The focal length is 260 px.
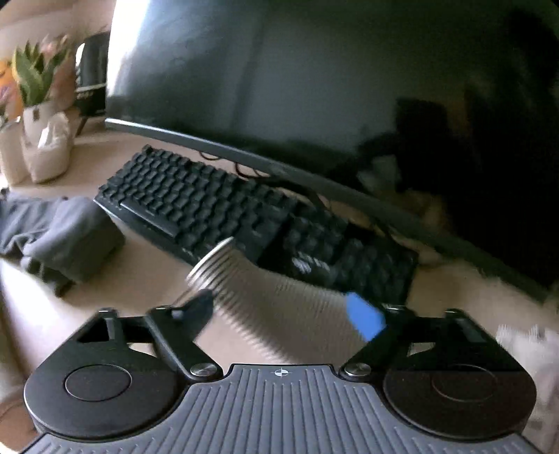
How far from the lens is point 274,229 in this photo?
10.73 inches

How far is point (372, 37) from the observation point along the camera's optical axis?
162mm

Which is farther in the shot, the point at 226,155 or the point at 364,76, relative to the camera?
the point at 226,155

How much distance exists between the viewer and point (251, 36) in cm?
20.4

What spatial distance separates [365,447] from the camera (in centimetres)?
3.5

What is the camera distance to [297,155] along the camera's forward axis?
0.25 m

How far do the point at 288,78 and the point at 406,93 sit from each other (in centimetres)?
10.8

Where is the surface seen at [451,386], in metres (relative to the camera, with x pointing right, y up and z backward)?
(0.042, -0.038, -0.045)

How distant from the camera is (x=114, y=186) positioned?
1.037ft

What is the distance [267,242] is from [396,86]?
19.2 centimetres

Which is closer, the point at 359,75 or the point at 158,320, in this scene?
the point at 158,320

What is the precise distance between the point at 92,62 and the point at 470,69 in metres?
0.78

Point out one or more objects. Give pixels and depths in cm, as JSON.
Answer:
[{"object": "folded grey cloth", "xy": [63, 234], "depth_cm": 21.5}, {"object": "curved dark monitor", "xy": [279, 87], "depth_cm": 22.1}, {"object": "black keyboard", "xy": [227, 213], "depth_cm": 29.0}]

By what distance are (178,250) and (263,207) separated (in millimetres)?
107

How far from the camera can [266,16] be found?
0.19 m

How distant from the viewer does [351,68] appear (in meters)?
0.18

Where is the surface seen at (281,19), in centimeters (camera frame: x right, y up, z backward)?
(0.1, 19.9, -18.4)

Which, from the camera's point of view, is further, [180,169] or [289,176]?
[180,169]
